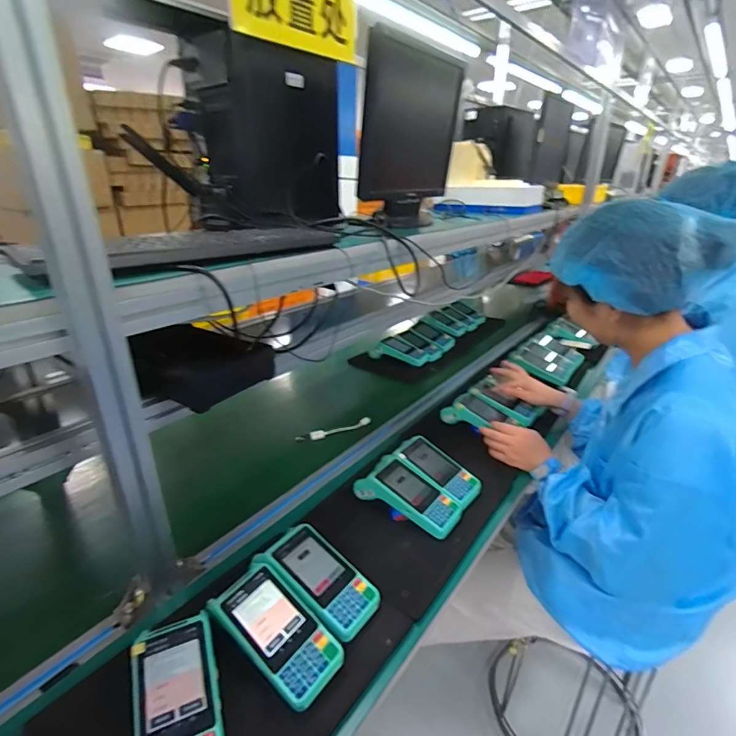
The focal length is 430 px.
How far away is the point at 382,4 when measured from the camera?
1.65 metres

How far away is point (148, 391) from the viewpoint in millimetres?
672

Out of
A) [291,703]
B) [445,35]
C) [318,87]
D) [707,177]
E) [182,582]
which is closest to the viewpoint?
[291,703]

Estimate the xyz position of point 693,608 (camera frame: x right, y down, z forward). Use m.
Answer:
(0.521, 0.385, 0.694)

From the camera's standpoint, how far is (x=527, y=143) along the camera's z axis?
1.69 m

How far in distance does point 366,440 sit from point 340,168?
0.66 meters

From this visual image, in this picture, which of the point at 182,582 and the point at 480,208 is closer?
the point at 182,582

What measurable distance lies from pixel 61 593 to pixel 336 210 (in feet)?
3.12

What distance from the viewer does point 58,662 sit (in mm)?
526

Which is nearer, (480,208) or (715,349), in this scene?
(715,349)

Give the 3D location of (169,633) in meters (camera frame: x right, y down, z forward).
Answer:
(-0.219, 0.293, 0.479)

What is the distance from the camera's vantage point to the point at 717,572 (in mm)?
682

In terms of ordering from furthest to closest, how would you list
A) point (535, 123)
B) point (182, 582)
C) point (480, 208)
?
point (535, 123)
point (480, 208)
point (182, 582)

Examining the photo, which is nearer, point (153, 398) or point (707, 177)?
point (153, 398)

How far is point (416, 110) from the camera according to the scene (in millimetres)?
1078

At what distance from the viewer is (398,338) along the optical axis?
1449mm

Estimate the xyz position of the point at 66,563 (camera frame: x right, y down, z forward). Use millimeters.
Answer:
(-519, 336, 746)

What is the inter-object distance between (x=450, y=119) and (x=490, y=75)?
1196 mm

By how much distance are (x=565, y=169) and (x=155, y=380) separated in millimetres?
2397

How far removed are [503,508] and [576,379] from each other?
0.70 m

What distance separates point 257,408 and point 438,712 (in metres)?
0.96

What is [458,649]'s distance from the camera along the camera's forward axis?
47.96 inches

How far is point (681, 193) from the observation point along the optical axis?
1.08m
